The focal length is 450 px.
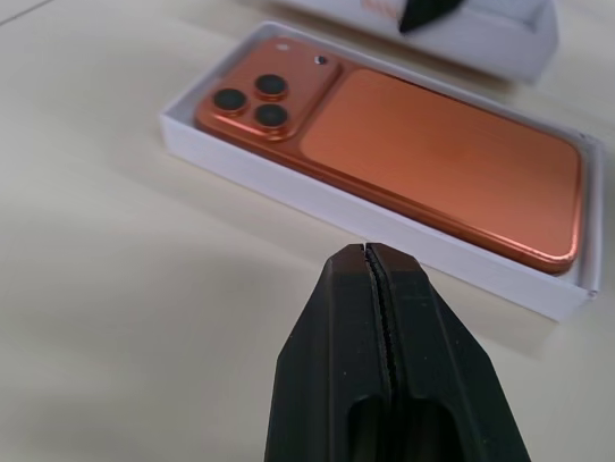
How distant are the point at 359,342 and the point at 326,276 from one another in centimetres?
2.1

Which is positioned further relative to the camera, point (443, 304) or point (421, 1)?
point (421, 1)

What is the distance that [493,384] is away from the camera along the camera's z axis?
6.1 centimetres

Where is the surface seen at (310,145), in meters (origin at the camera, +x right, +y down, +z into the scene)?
(0.001, -0.033, 0.172)

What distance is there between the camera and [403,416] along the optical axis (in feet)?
0.195

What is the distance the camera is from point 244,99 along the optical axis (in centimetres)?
17.8

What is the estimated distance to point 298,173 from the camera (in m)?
0.169

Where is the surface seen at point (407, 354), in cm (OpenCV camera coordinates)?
(1.4, 1.7, 6.1)

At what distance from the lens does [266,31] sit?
0.720ft

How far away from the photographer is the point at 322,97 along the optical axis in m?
0.191

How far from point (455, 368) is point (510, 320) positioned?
4.68 inches

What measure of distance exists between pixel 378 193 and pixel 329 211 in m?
0.023

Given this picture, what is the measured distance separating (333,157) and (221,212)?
0.050m

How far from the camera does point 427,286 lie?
0.240ft

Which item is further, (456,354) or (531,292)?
(531,292)

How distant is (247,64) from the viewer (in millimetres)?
196

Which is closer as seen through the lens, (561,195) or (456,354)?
(456,354)

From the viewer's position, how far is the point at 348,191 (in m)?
0.166

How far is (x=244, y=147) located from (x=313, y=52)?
0.219ft

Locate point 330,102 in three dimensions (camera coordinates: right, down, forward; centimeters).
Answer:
(1.0, -5.5, 19.0)
